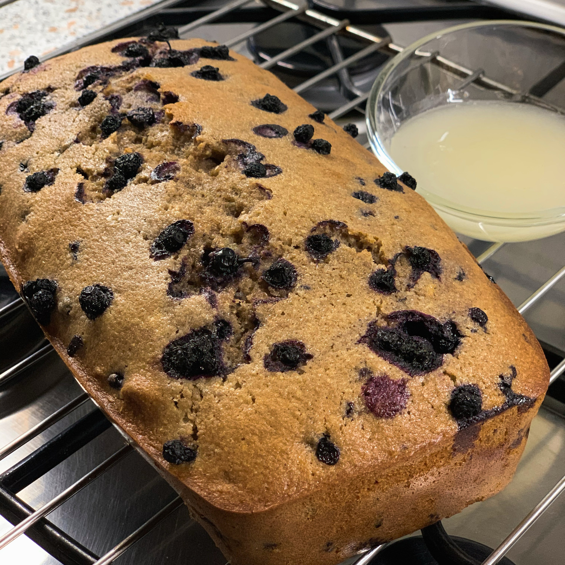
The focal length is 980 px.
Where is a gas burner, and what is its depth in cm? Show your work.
Position in the image: (318, 62)
Edges: (247, 42), (375, 78)
Size in pixels = sqrt((375 - 247)**2 + (78 - 42)**2) = 133 px
True size ~ 7.9 cm
Distance = focal length * true size / size in pixels = 980 * 7.9 / 133 = 58.2 cm
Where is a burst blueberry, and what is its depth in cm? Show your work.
Position in the image: (95, 300)
Edges: (84, 312), (107, 287)
Size in pixels = sqrt((107 - 84)**2 + (312 - 287)**2) = 34 px
True size ~ 1.2 cm
Distance = focal length * true size / size in pixels = 980 * 1.2 / 34 = 34.6 cm
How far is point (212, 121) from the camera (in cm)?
39.9
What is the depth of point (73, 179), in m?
0.388
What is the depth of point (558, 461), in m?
0.408
